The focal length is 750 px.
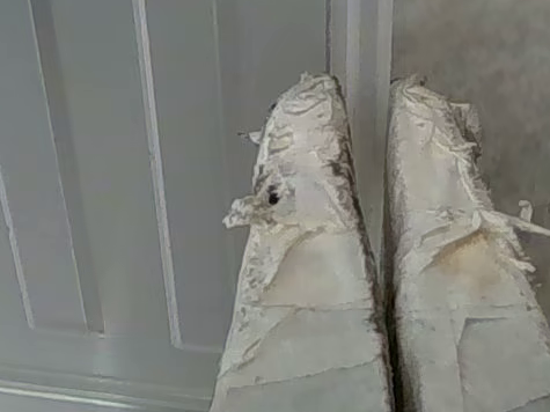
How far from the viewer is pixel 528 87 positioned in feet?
2.666

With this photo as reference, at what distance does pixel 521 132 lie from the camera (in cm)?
78.9

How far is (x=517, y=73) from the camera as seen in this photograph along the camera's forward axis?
82.2 cm

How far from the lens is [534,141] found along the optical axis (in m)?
0.781

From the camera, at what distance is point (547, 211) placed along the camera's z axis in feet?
2.441

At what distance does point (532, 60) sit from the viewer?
828 mm
